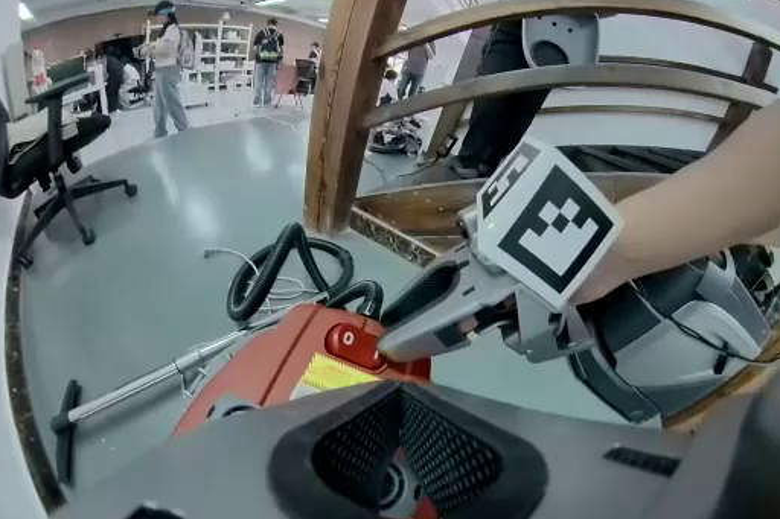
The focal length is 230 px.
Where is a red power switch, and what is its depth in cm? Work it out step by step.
Position in the image: (346, 340)
Edge pixels: (327, 333), (384, 358)
Apparent size = √((384 - 327)² + (358 - 333)²) = 62 px
Actual size ≈ 5.3 cm
Distance = focal length · actual size / apparent size = 230 · 5.3 / 62 = 19.7 cm
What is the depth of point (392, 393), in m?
0.10
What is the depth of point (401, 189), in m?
0.85
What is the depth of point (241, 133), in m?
1.64
